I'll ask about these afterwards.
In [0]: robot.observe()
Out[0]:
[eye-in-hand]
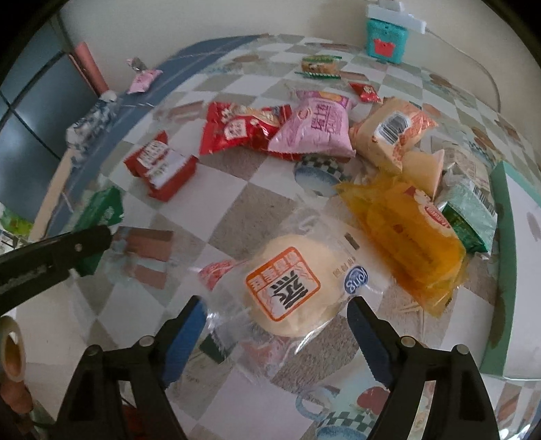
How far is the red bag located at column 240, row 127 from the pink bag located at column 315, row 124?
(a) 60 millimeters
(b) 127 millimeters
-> (a)
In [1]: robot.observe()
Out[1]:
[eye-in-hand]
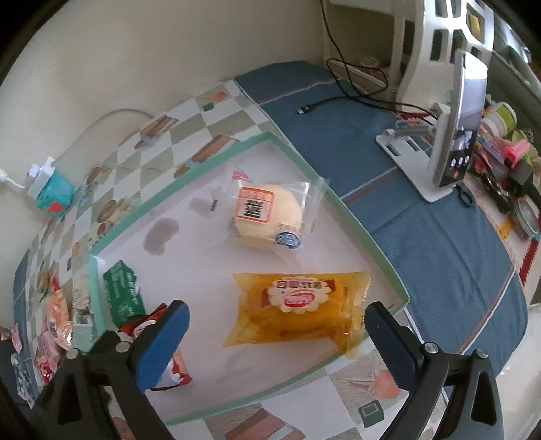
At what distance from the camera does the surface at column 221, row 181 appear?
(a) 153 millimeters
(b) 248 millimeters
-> (b)
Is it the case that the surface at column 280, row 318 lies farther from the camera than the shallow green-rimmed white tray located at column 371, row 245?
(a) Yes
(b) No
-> (b)
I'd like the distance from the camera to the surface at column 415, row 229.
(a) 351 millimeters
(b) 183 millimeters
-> (b)
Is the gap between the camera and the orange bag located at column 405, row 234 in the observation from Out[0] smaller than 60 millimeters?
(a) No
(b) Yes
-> (a)
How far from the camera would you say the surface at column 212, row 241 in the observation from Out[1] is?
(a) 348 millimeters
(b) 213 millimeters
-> (b)
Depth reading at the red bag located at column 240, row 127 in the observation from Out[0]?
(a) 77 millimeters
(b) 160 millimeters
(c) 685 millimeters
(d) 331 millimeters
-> (b)
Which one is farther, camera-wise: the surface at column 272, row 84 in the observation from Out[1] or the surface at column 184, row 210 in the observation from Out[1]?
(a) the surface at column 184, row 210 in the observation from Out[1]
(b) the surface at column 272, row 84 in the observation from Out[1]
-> (b)
